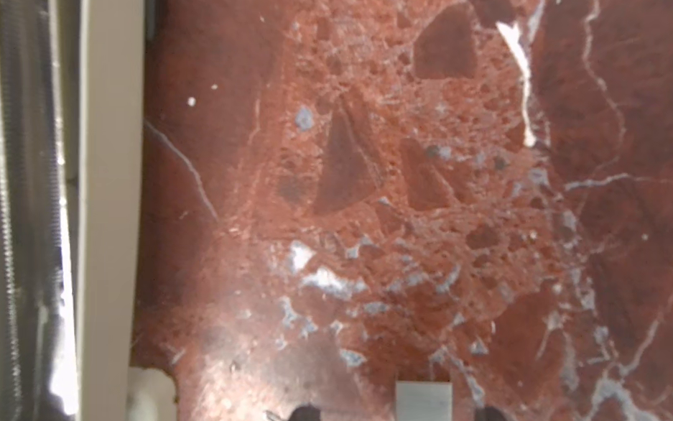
Does the spot at (464, 140) sit beyond the 80 mm mark from the camera? Answer yes or no.
Yes.
Is the spot at (363, 350) less than 60 mm from the camera? Answer yes or no.
No.
Between the spot at (31, 372) and the spot at (464, 140), what's the distance, in mm?
97
What's the range from the camera to the spot at (31, 372), in mm?
103
Calculate the distance from the spot at (282, 49) to the spot at (36, 245). Report lengths in mm.
61
Please estimate how far the spot at (282, 116) lies from the spot at (363, 350). Report lengths in mm.
55
Estimate how far from the lens the spot at (282, 116) is. Report lengths in mm.
114
